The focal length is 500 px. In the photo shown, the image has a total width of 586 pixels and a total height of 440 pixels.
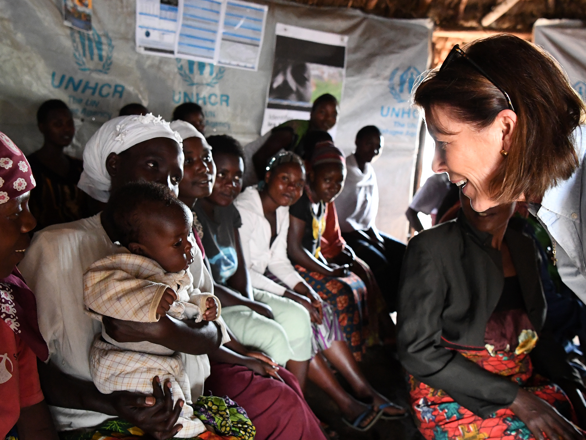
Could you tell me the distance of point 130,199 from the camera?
1.56 m

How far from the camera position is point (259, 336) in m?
2.33

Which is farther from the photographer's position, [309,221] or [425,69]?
[425,69]

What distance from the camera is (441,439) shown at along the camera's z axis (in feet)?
6.55

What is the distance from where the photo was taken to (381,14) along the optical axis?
4982 millimetres

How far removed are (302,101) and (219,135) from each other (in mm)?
1806

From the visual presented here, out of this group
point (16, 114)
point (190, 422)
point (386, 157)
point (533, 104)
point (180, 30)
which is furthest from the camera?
point (386, 157)

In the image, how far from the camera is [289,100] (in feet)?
14.6

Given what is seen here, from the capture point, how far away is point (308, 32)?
447 cm

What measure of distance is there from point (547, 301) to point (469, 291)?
108 cm

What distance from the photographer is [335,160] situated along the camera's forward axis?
3.44m

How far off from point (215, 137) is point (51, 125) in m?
1.05

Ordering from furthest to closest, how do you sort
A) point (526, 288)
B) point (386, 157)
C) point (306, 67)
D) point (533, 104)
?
point (386, 157), point (306, 67), point (526, 288), point (533, 104)

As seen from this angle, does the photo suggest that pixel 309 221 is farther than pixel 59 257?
Yes

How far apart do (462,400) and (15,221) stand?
1.69 metres

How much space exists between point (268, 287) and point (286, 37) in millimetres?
2455

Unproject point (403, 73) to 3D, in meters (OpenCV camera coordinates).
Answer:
(1.17, -1.54, 5.19)

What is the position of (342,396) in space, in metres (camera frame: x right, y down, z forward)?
(0.28, 0.98, 2.74)

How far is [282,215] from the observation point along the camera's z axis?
3190 millimetres

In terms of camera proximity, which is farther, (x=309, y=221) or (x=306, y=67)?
(x=306, y=67)

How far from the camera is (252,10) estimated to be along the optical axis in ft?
13.4

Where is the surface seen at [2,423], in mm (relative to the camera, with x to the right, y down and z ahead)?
(-755, 527, 1307)

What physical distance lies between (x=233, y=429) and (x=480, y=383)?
3.22 ft
